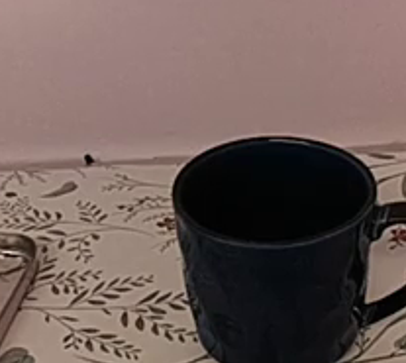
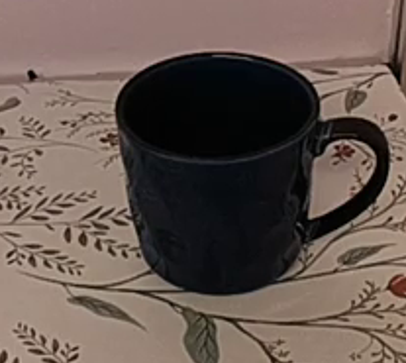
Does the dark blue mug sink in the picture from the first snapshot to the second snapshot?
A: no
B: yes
A: no
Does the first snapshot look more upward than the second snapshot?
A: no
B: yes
B: yes
